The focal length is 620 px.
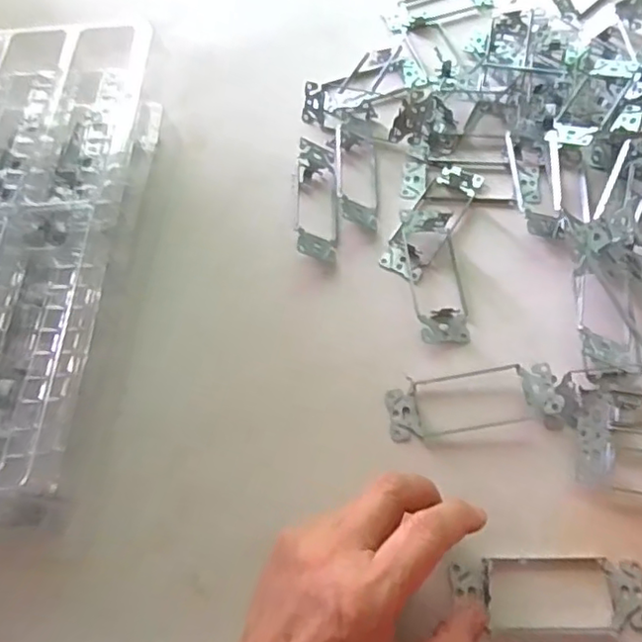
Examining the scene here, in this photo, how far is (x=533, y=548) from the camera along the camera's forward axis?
354 mm

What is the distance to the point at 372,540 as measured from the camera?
0.32m

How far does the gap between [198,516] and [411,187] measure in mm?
280

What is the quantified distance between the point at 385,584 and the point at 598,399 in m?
0.18

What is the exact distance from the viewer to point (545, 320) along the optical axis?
41.2 centimetres

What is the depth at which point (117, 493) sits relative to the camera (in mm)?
406

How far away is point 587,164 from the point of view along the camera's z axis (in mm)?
463

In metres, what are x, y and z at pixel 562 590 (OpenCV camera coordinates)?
(0.134, 0.149, 0.346)

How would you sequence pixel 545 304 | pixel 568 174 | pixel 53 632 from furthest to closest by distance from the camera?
pixel 568 174
pixel 545 304
pixel 53 632

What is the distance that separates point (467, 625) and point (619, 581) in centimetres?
9.6

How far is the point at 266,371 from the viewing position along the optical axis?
1.417 feet

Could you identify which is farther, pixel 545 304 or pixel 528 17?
pixel 528 17

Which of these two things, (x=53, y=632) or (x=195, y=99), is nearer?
(x=53, y=632)

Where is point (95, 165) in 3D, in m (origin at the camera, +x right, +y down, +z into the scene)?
(-0.158, -0.110, 0.443)

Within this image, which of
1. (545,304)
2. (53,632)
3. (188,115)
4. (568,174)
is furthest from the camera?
(188,115)

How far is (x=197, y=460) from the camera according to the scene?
41.2cm

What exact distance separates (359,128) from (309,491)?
11.32 inches

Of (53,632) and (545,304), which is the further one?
(545,304)

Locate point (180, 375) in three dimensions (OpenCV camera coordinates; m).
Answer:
(-0.096, 0.037, 0.439)

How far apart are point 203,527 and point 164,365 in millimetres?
113

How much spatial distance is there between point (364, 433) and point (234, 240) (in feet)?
0.61

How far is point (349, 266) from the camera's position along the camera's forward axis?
0.46 meters

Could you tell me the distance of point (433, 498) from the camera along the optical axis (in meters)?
0.33
